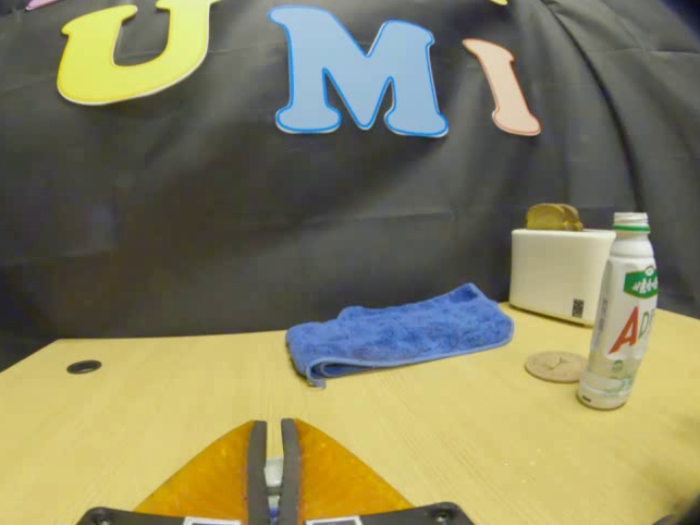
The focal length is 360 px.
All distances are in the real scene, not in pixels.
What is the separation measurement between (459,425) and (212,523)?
288mm

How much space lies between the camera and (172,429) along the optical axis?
27.8 cm

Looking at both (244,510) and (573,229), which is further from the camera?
(573,229)

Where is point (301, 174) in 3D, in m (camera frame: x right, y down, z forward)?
(-0.078, -0.168, 0.572)

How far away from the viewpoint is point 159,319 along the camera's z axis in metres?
0.538

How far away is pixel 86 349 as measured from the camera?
468mm

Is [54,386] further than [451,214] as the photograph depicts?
No

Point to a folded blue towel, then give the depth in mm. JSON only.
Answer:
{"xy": [397, 330], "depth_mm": 503}

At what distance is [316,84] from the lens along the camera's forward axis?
0.565 m

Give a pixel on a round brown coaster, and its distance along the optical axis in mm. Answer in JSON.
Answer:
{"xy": [555, 366], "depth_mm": 373}

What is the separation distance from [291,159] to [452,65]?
0.469 metres

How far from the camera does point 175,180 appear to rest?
1.674 ft

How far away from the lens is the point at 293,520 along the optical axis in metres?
0.064

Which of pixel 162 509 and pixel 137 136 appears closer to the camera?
pixel 162 509

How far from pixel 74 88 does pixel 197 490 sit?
2.408ft

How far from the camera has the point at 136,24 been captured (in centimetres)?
45.1

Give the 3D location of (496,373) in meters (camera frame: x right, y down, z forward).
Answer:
(0.190, 0.150, 0.392)

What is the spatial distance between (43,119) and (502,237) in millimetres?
959

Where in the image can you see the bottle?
(621, 320)

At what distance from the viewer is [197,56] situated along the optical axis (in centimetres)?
49.6
